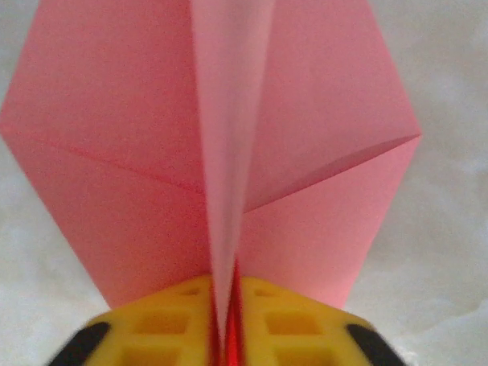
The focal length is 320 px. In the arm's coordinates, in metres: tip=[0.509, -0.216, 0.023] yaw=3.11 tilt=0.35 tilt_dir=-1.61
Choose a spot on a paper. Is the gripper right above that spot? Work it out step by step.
Paper: pixel (195, 126)
Spot straight below the gripper: (228, 291)
Error right in the picture ~ -0.009 m
Error up in the picture ~ 0.049 m
Picture right, in the arm's axes = (cos(yaw), sin(yaw)) = (cos(3.11), sin(3.11)) = (-1.000, 0.032)
Picture up, in the arm's axes = (-sin(yaw), cos(yaw)) = (-0.032, -1.000)
Move = error right * picture right + error up * picture up = -0.009 * (-1.000, 0.032) + 0.049 * (-0.032, -1.000) = (0.007, -0.049) m
New position = tip + move = (0.509, -0.216) + (0.007, -0.049) = (0.516, -0.265) m
Length of the move = sqrt(0.007**2 + (-0.049)**2) = 0.049 m
Lined up (within 0.02 m)? 0.049 >= 0.02, so no
